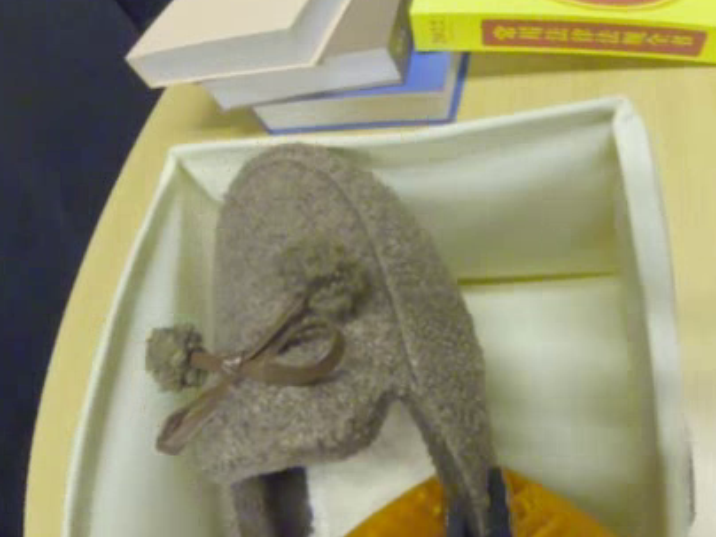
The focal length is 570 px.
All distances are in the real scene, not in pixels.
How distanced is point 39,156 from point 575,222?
0.82 meters

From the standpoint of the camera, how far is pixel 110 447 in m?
0.18

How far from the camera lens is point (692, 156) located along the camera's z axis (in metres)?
0.31

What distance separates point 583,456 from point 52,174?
0.84 metres

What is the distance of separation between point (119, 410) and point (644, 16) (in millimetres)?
395

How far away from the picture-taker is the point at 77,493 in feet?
0.54

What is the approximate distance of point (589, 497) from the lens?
0.23 metres

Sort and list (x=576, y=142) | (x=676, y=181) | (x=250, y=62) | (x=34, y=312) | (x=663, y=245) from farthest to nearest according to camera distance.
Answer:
(x=34, y=312)
(x=250, y=62)
(x=676, y=181)
(x=576, y=142)
(x=663, y=245)

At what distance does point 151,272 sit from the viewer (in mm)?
218

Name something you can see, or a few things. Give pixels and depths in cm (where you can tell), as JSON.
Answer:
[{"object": "open white box", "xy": [654, 319], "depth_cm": 13.0}, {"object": "fuzzy brown shoe", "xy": [318, 319]}]

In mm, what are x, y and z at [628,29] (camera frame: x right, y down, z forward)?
(176, -187, 324)

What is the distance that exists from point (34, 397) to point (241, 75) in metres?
0.71

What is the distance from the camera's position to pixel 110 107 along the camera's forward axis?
0.84m

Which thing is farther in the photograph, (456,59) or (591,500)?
(456,59)

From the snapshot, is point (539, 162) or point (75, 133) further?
point (75, 133)

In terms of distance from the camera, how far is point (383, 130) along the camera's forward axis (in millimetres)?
418

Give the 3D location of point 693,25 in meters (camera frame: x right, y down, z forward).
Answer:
(0.220, -0.190, 0.305)

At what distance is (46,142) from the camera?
0.77 metres
